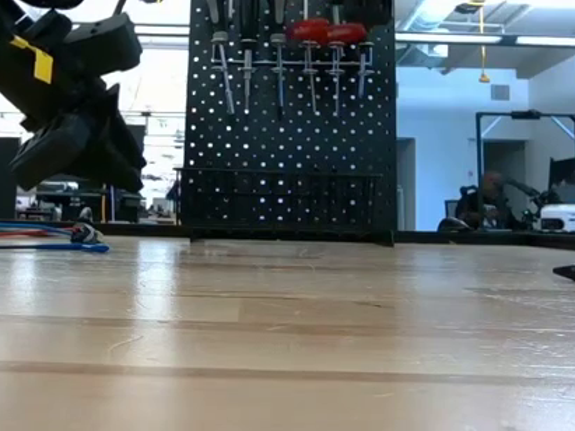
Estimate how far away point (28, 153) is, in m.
0.295
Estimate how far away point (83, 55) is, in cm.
33.2
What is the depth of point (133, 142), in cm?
42.2
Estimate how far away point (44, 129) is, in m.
0.296
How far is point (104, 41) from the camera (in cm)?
32.8
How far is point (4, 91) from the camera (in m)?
0.340
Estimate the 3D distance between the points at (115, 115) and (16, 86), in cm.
9.2
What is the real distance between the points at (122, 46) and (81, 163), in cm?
9.9
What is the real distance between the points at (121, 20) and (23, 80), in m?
0.084
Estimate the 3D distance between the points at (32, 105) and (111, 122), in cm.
7.9
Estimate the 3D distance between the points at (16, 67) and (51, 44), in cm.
3.0
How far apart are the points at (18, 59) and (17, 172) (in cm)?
8.6
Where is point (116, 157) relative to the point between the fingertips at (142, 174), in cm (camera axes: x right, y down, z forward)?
-0.9, -1.3, -5.0
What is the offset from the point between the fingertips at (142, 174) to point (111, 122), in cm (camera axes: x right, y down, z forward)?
-2.6, -4.7, -0.6
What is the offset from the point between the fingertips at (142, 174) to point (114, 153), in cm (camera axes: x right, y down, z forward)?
-1.0, -1.6, -5.2
